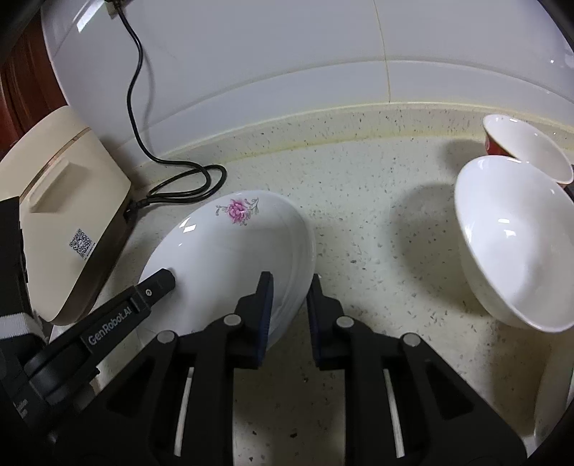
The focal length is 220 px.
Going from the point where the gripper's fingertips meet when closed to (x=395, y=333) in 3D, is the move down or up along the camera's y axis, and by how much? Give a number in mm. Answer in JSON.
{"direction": "down", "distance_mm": 28}

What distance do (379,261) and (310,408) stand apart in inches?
4.36

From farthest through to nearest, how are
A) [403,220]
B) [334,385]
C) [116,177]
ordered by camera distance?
1. [116,177]
2. [403,220]
3. [334,385]

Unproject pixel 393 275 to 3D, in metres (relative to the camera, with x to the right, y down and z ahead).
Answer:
(0.073, 0.031, 0.142)

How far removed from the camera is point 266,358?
0.421 feet

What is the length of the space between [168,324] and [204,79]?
0.321 m

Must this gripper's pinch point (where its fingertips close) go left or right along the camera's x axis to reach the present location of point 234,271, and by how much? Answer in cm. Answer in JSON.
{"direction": "left", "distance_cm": 4.5}

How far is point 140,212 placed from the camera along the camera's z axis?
307 mm

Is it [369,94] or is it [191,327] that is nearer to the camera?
[191,327]

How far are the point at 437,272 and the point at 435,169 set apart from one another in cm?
12.4

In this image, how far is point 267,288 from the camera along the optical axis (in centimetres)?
10.4

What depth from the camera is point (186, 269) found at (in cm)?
17.3

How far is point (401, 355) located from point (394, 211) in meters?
0.139

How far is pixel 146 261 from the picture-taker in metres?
0.222

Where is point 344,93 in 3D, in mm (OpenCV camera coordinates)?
(75, -185, 255)

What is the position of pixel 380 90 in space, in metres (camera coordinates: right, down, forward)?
(0.122, -0.188, 0.238)

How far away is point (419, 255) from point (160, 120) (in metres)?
0.426

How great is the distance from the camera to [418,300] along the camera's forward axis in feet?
0.408

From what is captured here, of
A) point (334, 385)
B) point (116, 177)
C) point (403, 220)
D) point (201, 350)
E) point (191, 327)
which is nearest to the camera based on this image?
point (201, 350)

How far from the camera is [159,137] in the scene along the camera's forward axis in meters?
0.341

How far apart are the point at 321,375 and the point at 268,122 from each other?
315mm

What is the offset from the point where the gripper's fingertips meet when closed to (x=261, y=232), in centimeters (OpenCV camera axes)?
(-2.3, -3.5, 4.8)

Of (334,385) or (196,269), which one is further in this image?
(196,269)

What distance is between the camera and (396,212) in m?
0.175

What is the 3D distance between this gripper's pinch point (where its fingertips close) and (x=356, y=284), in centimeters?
4.8

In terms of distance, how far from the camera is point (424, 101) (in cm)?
23.0

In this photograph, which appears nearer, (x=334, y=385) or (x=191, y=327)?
(x=334, y=385)
